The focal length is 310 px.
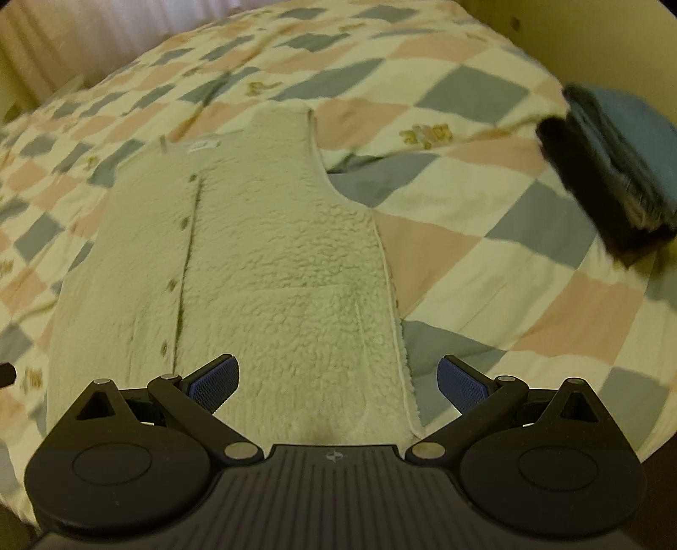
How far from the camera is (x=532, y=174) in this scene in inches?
14.64

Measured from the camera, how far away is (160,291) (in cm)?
33.5

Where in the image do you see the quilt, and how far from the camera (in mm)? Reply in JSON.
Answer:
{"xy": [528, 270], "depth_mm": 317}

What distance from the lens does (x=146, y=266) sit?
36.0 cm

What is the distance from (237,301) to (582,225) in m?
0.453

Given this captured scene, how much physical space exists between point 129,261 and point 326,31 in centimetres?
75.3

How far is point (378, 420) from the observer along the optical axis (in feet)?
0.825

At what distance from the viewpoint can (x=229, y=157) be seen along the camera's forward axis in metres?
0.437

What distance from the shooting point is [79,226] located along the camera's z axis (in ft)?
1.488

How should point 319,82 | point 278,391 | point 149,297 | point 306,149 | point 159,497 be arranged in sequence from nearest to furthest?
point 159,497, point 278,391, point 149,297, point 306,149, point 319,82

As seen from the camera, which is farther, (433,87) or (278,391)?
(433,87)

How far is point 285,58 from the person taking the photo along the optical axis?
579mm

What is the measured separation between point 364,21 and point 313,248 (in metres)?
0.775

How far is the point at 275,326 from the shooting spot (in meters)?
0.291

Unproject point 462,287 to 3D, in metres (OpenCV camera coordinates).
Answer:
(0.134, 0.000, 0.322)

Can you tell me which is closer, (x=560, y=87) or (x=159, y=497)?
(x=159, y=497)

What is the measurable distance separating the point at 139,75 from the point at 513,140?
1065 millimetres

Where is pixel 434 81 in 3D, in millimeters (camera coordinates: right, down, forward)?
(163, -350, 436)
